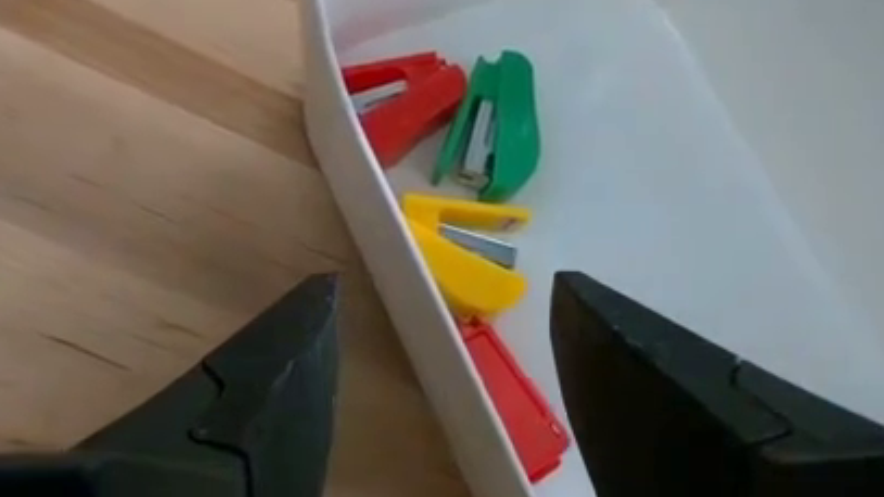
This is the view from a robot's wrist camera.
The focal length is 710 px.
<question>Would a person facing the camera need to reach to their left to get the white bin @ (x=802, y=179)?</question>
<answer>yes</answer>
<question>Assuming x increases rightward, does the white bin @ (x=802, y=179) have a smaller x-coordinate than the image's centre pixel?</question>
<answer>no</answer>
